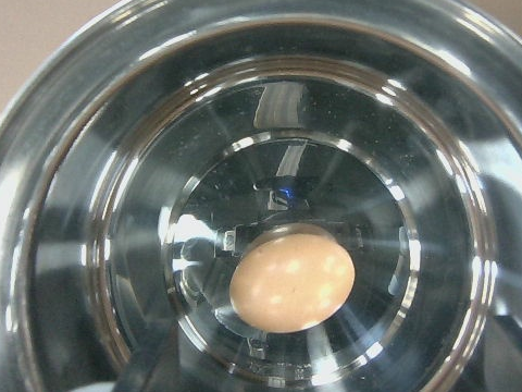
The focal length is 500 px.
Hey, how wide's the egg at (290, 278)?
The span of the egg at (290, 278) from edge to edge is 6.1 cm.
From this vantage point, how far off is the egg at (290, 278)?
The range from the camera to the egg at (290, 278) is 23.0 cm.
